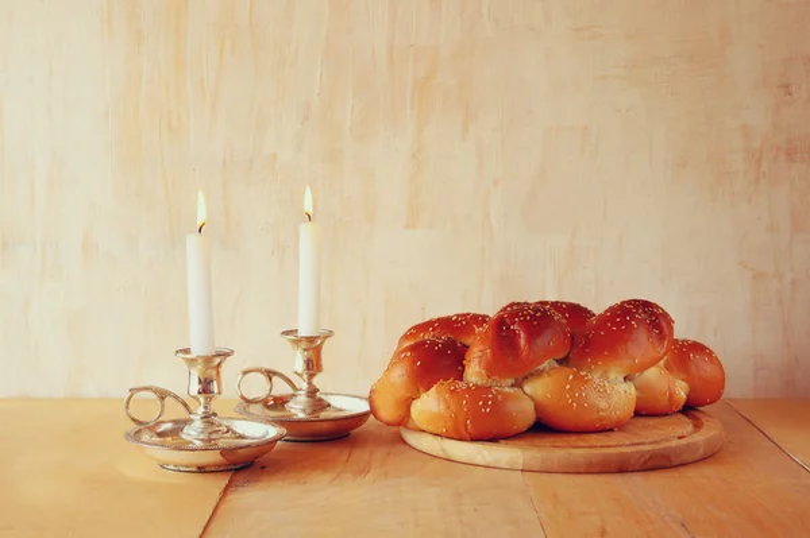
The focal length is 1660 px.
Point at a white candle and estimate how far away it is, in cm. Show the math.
Location: (200, 286)
Edge pixels: (197, 193), (201, 353)
Span in the image = √((201 - 197)² + (353 - 193)²) = 160 px
True span ≈ 13.1 cm
Distance from the camera = focal length · true span / span in the image = 1660 · 13.1 / 160 = 135.9 cm
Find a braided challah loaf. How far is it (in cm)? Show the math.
Location: (542, 370)
Edge pixels: (374, 383), (717, 359)
Span in the image = √((717 - 374)² + (383 - 359)²) = 344 px
True span ≈ 29.1 cm
Distance from the camera = focal length · true span / span in the image = 1660 · 29.1 / 344 = 140.4 cm
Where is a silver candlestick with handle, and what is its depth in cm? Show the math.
Location: (305, 397)
Edge pixels: (246, 368), (359, 426)
Span in the image = √((359 - 246)² + (426 - 368)²) = 127 px
True span ≈ 11.5 cm
Distance from the camera = focal length · true span / span in the image = 1660 · 11.5 / 127 = 150.3 cm
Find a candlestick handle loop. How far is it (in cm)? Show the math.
Location: (161, 401)
Edge pixels: (124, 405), (185, 401)
Span in the image = √((185 - 124)² + (405 - 401)²) = 61 px
True span ≈ 5.1 cm
Distance from the camera = focal length · true span / span in the image = 1660 · 5.1 / 61 = 138.8 cm
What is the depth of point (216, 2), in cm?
168.0
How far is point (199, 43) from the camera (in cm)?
168.2
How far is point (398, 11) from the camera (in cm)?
167.1
